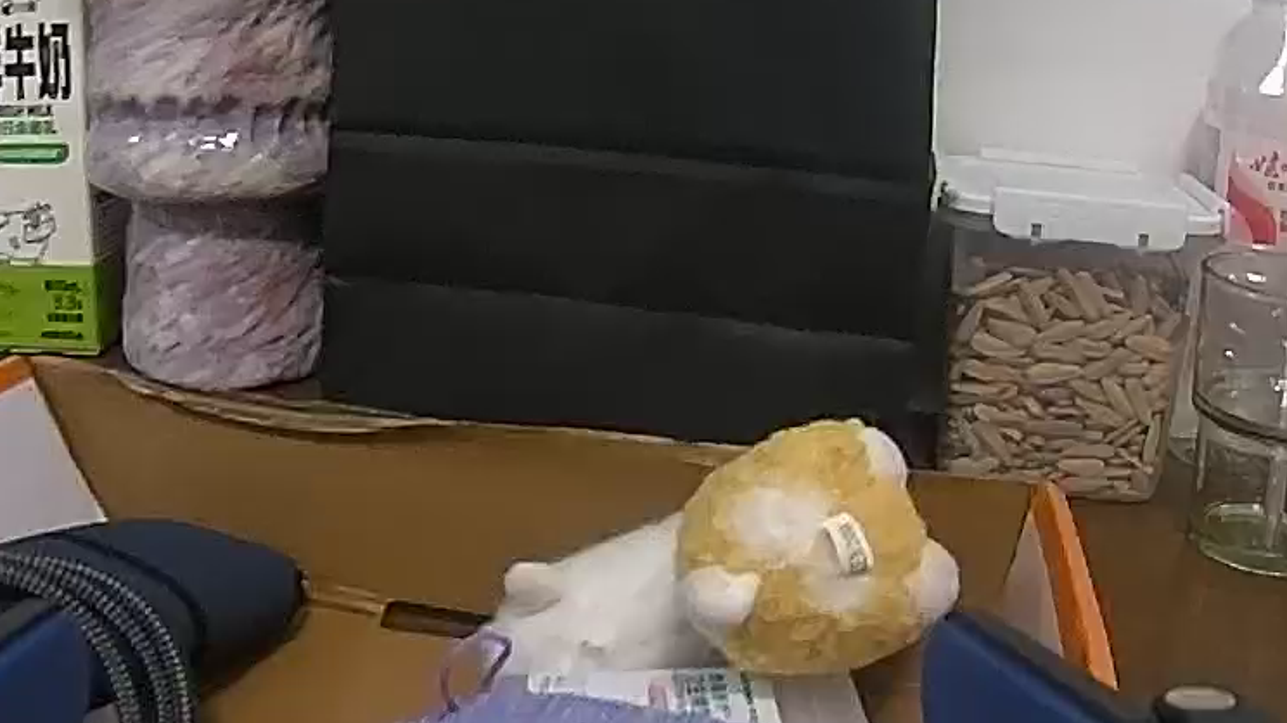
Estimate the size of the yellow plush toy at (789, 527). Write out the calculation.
Physical span ≈ 5.2 cm
Edges: (751, 448), (858, 667)
Span in pixels = √((858 - 751)² + (667 - 448)²) = 244 px
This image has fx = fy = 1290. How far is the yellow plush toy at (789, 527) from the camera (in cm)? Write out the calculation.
Depth = focal length × physical span / span in pixels = 1290 × 5.2 / 244 = 27.5 cm
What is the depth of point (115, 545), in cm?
34.8
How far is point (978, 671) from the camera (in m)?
0.119
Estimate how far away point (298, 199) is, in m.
0.606
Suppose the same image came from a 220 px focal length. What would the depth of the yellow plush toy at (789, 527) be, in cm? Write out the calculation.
Depth = focal length × physical span / span in pixels = 220 × 5.2 / 244 = 4.7 cm
